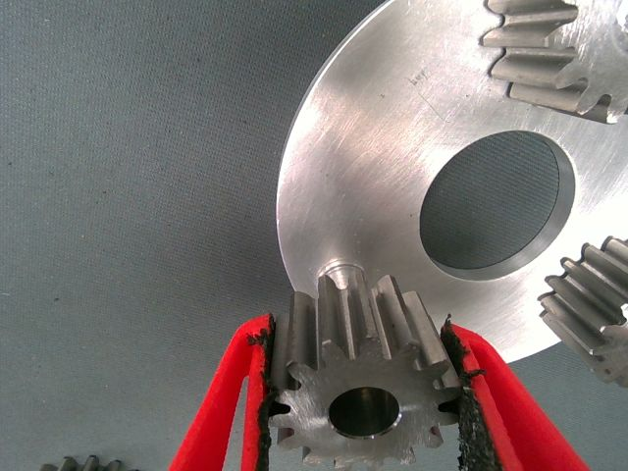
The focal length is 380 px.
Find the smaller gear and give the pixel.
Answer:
(357, 388)

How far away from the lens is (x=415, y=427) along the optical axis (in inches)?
3.21

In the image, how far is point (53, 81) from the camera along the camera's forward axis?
100 millimetres

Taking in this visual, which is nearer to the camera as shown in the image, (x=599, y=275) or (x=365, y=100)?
(x=365, y=100)

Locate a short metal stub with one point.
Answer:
(339, 276)

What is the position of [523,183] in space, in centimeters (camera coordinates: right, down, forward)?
(6.9, -1.9, 12.9)

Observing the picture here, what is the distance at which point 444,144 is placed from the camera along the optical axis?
11.3 cm

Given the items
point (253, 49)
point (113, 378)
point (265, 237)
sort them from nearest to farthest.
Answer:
point (253, 49)
point (265, 237)
point (113, 378)

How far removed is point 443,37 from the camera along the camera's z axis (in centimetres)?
9.8

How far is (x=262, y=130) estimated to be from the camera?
0.367 ft

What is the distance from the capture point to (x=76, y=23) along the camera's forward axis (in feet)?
0.31

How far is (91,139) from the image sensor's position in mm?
108

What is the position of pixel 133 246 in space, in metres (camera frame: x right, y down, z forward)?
(-0.061, 0.002, 0.124)

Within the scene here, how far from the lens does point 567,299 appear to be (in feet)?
0.44

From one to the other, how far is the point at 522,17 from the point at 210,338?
138 millimetres

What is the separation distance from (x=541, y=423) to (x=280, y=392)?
0.05 meters

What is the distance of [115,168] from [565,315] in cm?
15.5

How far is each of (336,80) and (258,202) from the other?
0.04 metres

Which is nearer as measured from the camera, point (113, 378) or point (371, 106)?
point (371, 106)
